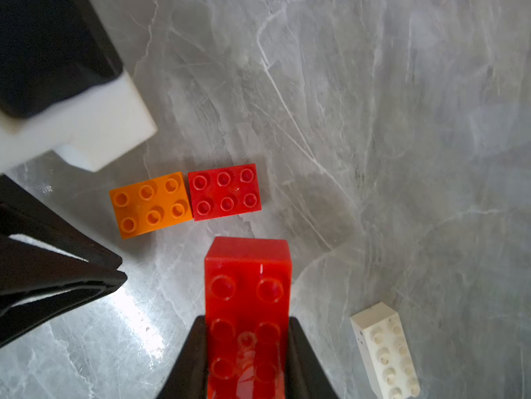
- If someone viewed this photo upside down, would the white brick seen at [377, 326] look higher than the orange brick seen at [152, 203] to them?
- Yes
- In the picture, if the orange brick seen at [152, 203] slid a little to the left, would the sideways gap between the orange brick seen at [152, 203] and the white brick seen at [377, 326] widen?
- Yes
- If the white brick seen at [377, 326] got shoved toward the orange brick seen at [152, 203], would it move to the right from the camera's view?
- No
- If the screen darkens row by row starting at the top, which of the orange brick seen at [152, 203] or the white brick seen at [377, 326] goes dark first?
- The orange brick
